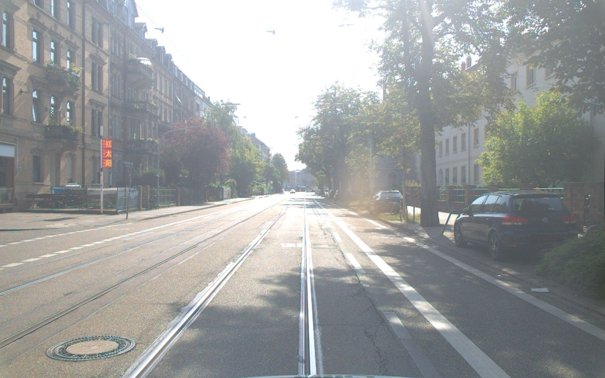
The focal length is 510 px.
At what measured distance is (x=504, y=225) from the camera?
10975 mm

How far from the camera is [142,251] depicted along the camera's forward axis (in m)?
13.5

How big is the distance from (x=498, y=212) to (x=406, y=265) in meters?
2.32

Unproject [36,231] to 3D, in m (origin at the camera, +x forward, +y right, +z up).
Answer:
(21.87, -11.66, -1.84)

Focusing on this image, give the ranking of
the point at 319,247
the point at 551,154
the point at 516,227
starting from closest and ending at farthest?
1. the point at 516,227
2. the point at 319,247
3. the point at 551,154

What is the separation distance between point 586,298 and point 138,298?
6741 millimetres

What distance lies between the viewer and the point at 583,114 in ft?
28.2

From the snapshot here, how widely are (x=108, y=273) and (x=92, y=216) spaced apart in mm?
22113

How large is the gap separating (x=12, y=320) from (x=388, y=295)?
5129mm

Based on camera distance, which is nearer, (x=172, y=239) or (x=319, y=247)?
(x=319, y=247)

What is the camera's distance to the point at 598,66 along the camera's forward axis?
8752 millimetres

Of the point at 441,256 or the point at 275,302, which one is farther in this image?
the point at 441,256

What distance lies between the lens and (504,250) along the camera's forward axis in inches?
430

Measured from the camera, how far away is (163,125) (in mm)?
59301

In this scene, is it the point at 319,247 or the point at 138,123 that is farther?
the point at 138,123

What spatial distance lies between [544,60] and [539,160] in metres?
18.3

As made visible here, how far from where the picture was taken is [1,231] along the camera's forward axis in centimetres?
2135

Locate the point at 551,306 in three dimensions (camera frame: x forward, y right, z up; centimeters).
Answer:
(745, 357, -168)

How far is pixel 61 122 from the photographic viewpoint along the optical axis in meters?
36.0

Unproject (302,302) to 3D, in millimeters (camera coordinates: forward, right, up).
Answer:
(7283, -77, -1587)

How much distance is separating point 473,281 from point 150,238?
11691 mm

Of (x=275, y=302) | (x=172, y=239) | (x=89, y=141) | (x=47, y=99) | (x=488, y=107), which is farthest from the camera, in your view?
(x=89, y=141)

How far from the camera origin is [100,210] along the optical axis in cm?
2969
